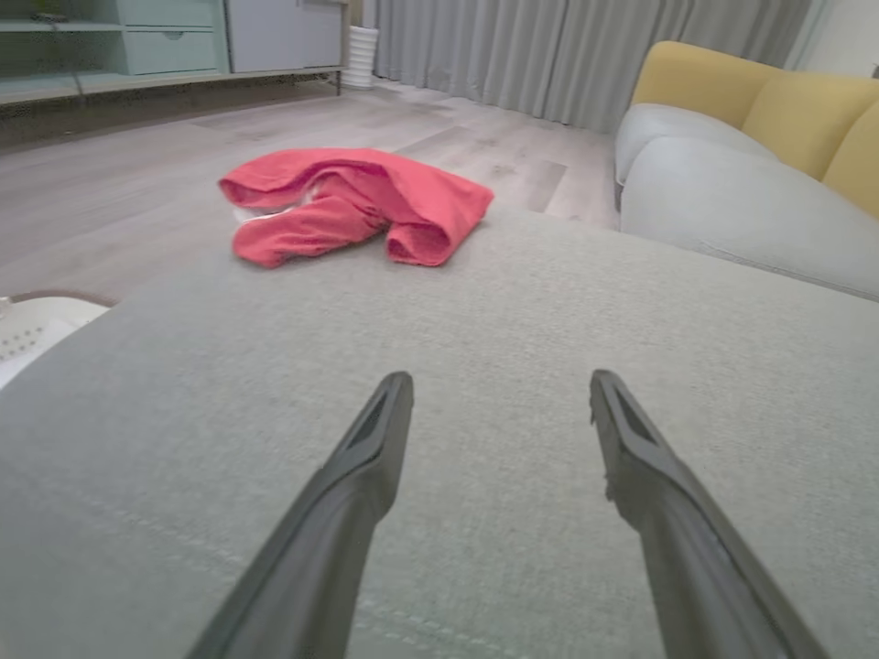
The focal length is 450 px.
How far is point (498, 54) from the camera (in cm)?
338.1
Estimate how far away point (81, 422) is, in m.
0.210
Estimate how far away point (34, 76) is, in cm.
126.3
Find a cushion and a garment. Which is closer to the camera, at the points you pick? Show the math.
Cushion: pixel (721, 202), depth ~ 80.0 cm
Garment: pixel (350, 190), depth ~ 34.7 cm
Comparison: 34.7 < 80.0
Closer: garment
